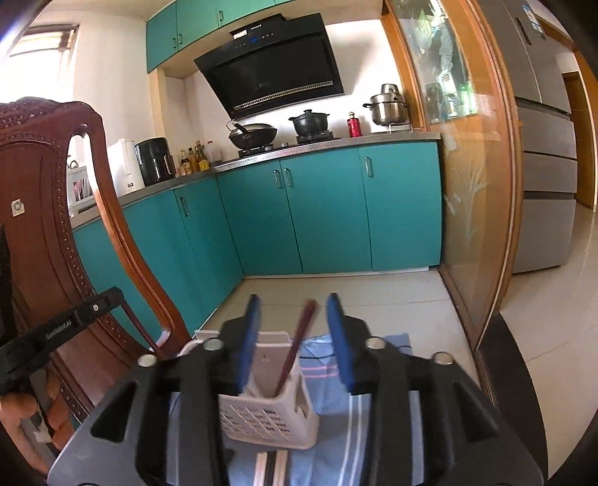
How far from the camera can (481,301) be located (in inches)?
25.11

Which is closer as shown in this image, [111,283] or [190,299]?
[111,283]

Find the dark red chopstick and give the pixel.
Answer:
(294, 348)

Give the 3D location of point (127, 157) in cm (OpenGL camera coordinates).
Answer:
(-73.3, 37.0, -75.1)

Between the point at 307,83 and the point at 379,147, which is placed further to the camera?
the point at 307,83

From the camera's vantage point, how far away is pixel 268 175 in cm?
123.5

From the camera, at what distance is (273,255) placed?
4.722 feet

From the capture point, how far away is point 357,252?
1.297 meters

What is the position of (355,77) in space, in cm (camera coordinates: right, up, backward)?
(42.8, 117.4, -129.0)

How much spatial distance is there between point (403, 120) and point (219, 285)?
1566 mm

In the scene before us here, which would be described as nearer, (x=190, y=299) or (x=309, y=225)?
(x=190, y=299)

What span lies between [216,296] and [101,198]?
41.15 inches

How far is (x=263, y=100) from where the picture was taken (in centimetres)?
142.9

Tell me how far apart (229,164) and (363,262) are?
0.973m

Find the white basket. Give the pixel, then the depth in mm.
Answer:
(268, 410), 181 mm

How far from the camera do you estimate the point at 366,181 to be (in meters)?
1.116

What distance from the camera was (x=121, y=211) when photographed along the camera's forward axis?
319mm

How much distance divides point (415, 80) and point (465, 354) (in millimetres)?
1515

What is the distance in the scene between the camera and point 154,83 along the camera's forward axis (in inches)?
46.47
